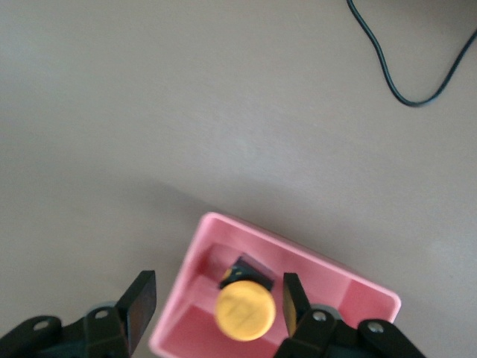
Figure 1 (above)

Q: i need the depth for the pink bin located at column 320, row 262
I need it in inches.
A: It's roughly 7.7 inches from the lens.
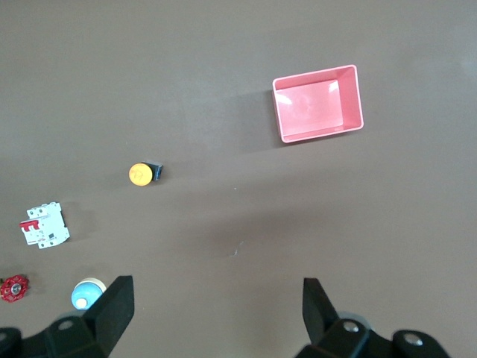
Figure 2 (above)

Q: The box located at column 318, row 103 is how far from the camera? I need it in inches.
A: Its depth is about 21.9 inches.
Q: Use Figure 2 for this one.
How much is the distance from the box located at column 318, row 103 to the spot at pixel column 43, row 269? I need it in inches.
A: Straight line: 25.7 inches.
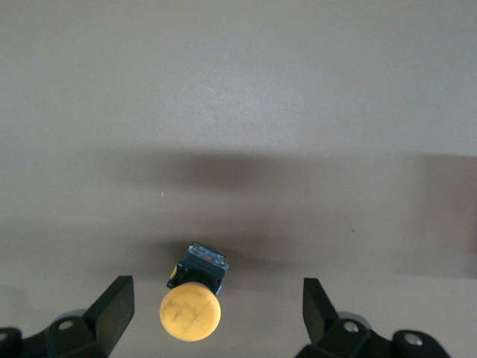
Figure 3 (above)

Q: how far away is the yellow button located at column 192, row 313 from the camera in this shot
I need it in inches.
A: Depth: 7.1 inches.
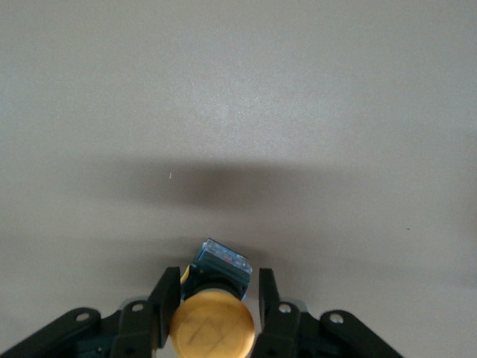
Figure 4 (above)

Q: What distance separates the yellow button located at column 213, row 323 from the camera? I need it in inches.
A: Depth: 4.9 inches.
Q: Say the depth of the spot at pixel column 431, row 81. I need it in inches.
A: Close to 7.6 inches.
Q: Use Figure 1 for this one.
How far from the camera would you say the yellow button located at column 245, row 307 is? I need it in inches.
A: 7.3 inches from the camera.
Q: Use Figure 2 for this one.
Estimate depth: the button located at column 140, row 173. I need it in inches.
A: Looks like 19.4 inches.
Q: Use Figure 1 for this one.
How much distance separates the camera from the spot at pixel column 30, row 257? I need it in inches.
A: Maybe 11.2 inches.
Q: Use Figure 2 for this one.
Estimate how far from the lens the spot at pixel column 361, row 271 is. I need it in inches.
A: 24.0 inches.
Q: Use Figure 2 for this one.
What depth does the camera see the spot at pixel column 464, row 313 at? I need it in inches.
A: 24.8 inches or so.
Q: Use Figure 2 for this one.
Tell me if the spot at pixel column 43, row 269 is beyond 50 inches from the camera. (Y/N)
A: N
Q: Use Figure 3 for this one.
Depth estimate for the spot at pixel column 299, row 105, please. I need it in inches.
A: 9.4 inches or so.
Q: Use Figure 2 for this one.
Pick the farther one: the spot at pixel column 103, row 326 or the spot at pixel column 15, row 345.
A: The spot at pixel column 103, row 326 is deeper.
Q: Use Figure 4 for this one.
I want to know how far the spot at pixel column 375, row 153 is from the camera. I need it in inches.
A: It's about 7.8 inches away.
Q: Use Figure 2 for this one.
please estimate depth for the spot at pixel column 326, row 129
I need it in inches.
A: The camera is 22.0 inches from the spot at pixel column 326, row 129.
